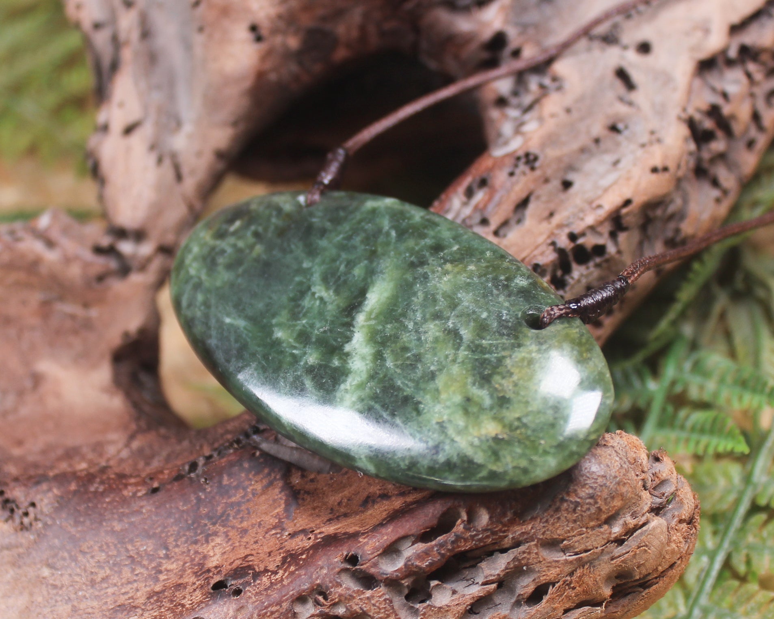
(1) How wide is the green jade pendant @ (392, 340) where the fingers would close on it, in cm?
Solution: Best guess: 3.1 cm.
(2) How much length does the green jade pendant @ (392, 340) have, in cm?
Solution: I make the green jade pendant @ (392, 340) about 5.3 cm.
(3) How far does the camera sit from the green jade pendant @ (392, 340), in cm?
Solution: That's 11.3 cm.
